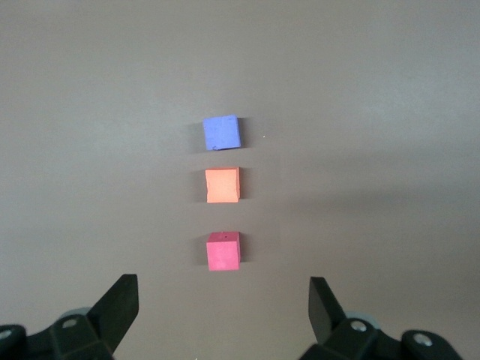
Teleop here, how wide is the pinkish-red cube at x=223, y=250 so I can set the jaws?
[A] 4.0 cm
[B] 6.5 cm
B
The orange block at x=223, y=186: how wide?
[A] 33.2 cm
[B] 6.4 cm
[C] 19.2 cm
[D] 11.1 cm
B
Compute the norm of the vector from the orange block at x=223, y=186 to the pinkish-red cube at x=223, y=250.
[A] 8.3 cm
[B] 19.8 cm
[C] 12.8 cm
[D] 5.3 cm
C
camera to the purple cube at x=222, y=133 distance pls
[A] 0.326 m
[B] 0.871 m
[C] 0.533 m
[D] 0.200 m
C
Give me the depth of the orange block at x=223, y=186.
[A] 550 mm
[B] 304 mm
A
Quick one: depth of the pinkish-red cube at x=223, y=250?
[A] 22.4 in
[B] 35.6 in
A
